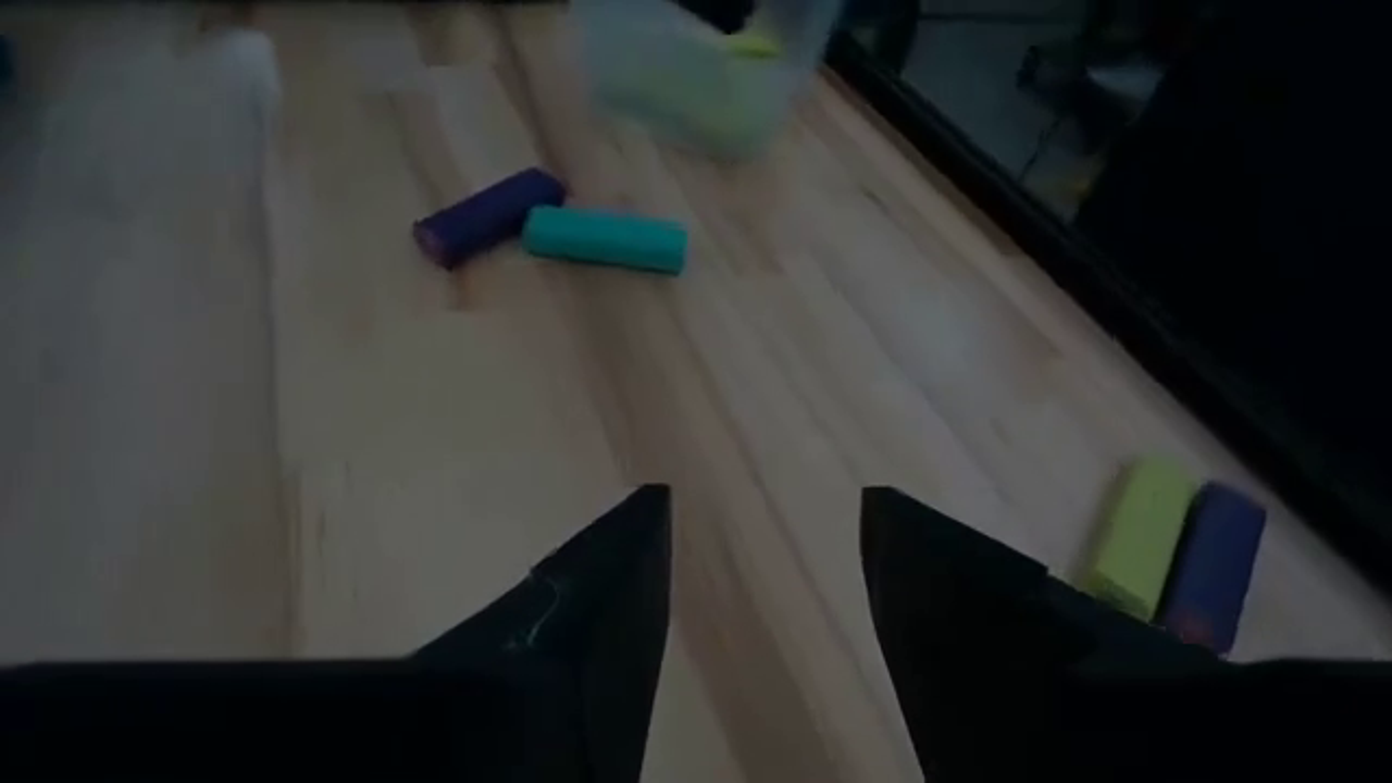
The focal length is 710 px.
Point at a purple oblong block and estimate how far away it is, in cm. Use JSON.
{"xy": [486, 218], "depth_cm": 32.9}
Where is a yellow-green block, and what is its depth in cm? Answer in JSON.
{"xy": [1142, 525], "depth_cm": 26.7}
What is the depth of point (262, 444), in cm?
24.7
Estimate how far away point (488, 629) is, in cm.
6.2
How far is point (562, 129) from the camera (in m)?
0.417
